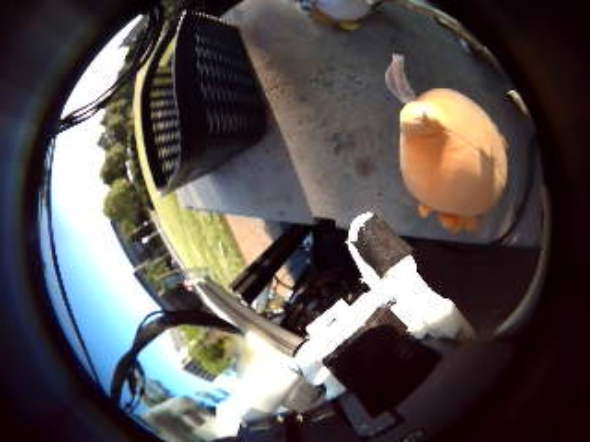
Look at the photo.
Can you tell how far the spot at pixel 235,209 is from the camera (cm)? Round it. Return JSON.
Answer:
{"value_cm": 38}
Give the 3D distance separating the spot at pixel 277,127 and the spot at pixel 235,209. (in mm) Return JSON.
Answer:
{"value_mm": 254}
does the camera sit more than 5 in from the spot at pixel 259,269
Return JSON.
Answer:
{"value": true}
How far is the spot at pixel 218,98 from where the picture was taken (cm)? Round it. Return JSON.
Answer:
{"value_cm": 12}
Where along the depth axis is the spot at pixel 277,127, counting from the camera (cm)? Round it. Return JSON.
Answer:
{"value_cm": 20}
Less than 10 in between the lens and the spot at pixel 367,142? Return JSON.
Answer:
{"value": true}
